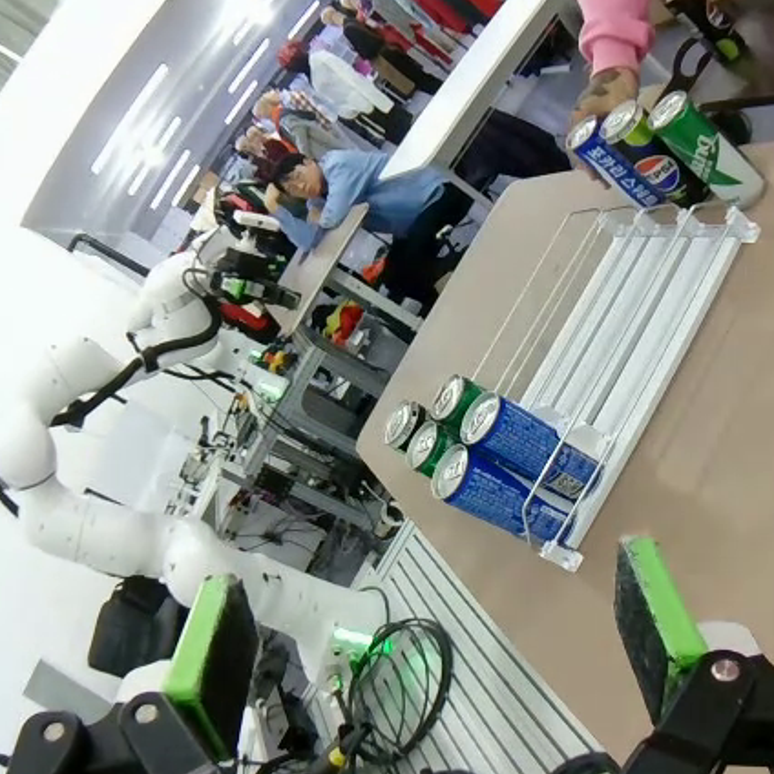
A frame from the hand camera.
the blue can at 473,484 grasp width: 2.0 inches
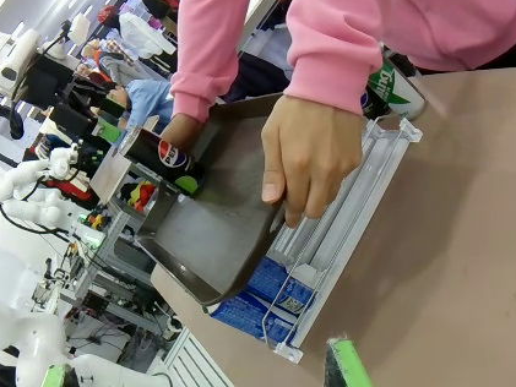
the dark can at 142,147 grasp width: 2.1 inches
